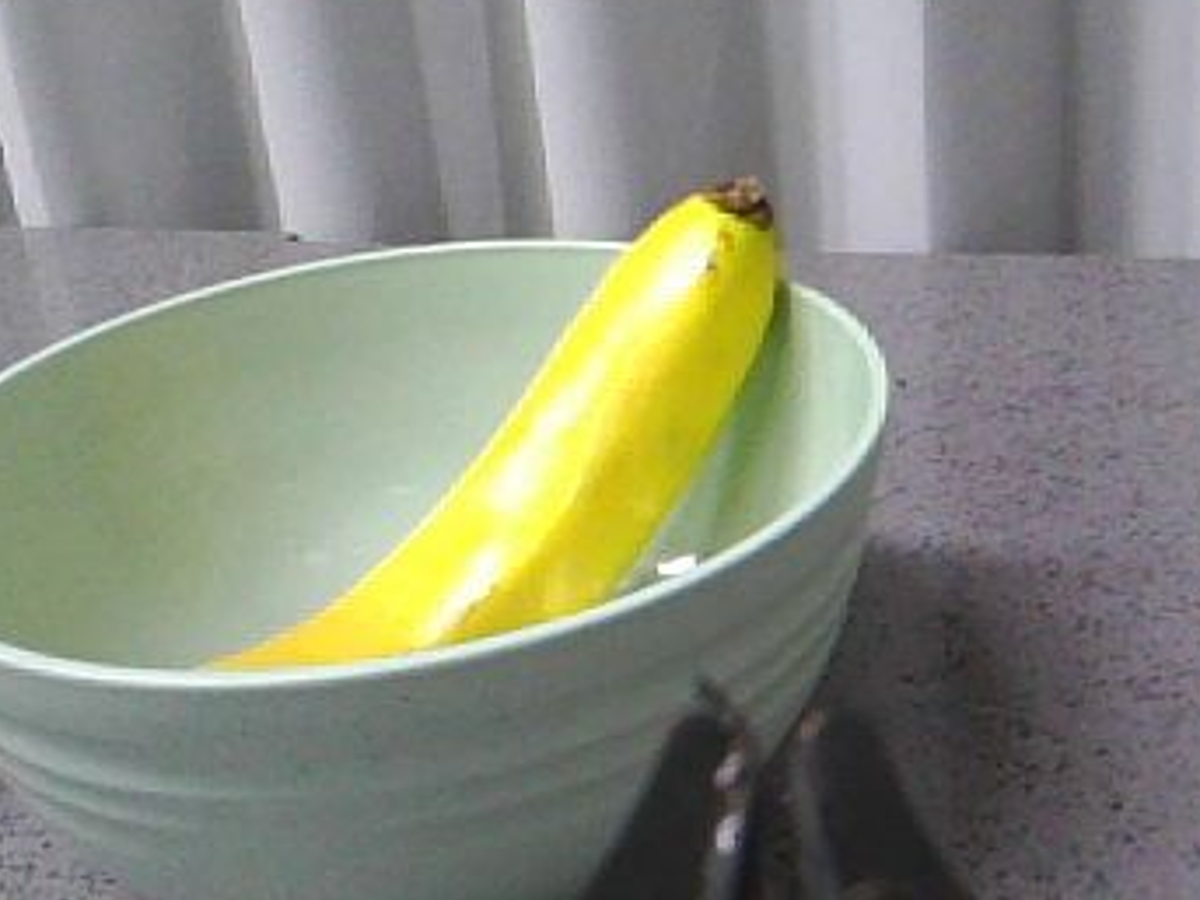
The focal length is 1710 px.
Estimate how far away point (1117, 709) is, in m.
0.401
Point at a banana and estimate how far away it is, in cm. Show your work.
Location: (579, 478)
Edge pixels: (495, 434), (628, 568)
Apparent size = √((628 − 495)² + (568 − 434)²) = 189 px
Physical size ≈ 4.2 cm
Distance = focal length × physical size ÷ apparent size = 1710 × 4.2 ÷ 189 = 38.0 cm
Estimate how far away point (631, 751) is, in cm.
28.3
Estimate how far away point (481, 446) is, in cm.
43.1
